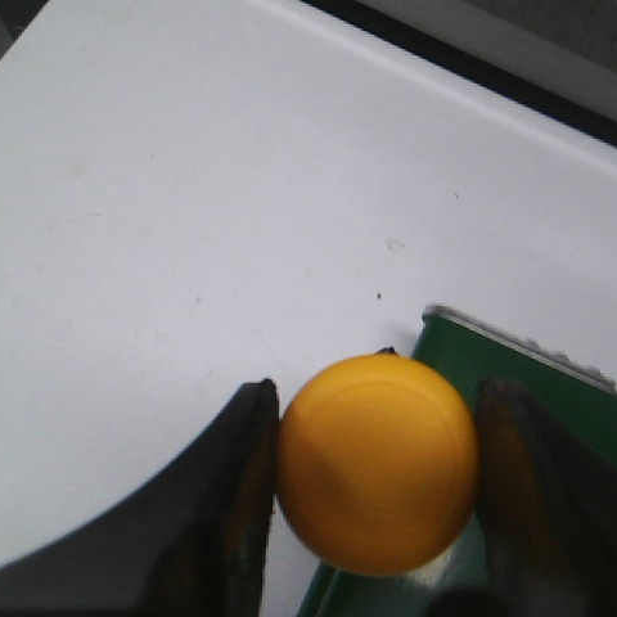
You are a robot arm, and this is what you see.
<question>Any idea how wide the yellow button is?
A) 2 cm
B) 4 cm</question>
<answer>B) 4 cm</answer>
